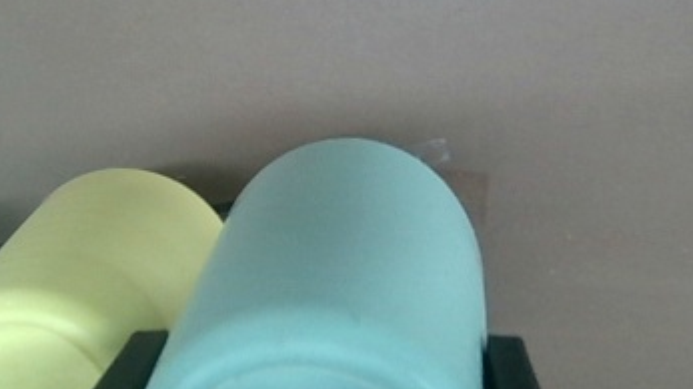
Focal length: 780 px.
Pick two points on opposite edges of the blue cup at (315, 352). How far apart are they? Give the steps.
Physical size ≈ 5.4 cm
Edge pixels: (165, 352), (481, 352)
Size in pixels = 481 - 165 = 316 px
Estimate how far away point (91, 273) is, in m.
0.193
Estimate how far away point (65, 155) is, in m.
0.339
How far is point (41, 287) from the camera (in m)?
0.183
